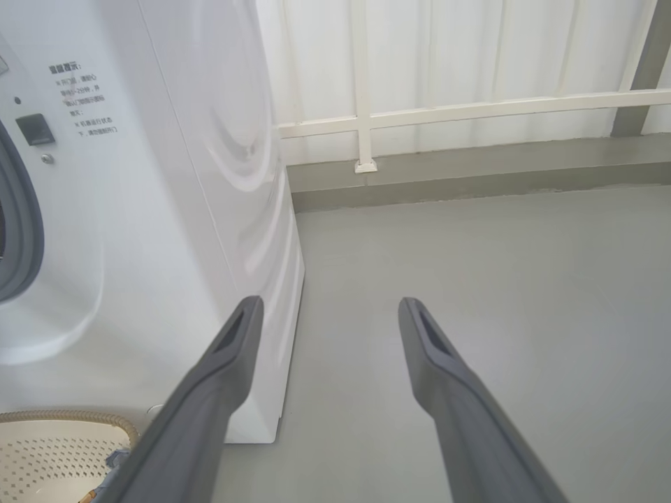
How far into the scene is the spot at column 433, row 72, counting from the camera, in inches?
~42.1in
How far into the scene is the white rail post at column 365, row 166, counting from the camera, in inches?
~45.8in
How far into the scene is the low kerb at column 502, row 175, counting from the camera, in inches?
~41.4in
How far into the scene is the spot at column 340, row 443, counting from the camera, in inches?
~19.2in
